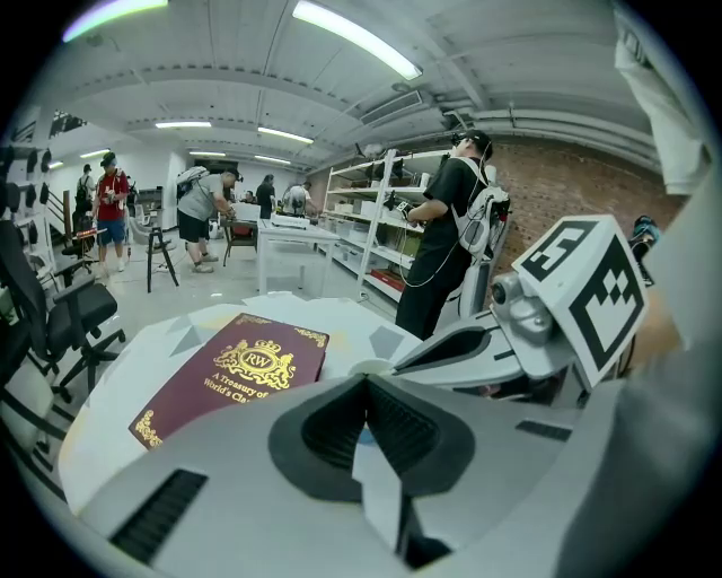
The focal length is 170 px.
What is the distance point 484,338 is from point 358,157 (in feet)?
14.67

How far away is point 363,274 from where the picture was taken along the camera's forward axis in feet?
8.21

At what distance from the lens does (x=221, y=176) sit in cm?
152.5

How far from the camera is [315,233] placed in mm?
1225

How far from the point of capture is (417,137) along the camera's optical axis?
202.2cm

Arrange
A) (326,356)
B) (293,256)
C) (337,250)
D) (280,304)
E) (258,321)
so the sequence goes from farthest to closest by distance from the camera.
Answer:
(337,250) → (293,256) → (280,304) → (326,356) → (258,321)

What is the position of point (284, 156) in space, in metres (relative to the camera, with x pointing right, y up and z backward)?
(-2.407, 4.291, -4.360)

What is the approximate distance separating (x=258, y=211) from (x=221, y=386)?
9.908 feet

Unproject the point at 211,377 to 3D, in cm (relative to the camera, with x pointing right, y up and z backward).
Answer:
(-15.3, -9.1, -13.0)

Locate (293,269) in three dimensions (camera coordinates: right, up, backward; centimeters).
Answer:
(-106.5, 33.1, -262.5)

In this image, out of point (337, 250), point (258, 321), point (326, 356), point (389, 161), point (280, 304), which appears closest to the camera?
point (258, 321)

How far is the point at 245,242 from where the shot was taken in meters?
2.30

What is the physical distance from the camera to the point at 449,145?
5.904 feet

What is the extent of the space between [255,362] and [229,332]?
0.07m

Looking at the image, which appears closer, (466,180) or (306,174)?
(466,180)

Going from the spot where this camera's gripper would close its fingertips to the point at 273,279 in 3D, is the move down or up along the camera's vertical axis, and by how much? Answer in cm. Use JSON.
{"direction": "up", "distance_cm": 19.2}

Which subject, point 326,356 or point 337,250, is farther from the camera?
point 337,250

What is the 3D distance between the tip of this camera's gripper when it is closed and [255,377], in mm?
130

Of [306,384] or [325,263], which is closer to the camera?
[306,384]

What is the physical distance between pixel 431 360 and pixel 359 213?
2751 mm

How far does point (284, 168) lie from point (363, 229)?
14.452 ft

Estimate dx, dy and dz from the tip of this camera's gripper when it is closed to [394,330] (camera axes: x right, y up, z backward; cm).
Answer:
(7.1, -4.0, -27.0)

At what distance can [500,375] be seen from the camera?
77 mm

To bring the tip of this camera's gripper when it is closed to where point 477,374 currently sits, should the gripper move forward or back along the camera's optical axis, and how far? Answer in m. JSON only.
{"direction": "back", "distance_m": 0.022}

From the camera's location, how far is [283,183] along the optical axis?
4900 mm

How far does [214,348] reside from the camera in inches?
6.40

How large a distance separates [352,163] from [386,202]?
2.28 meters
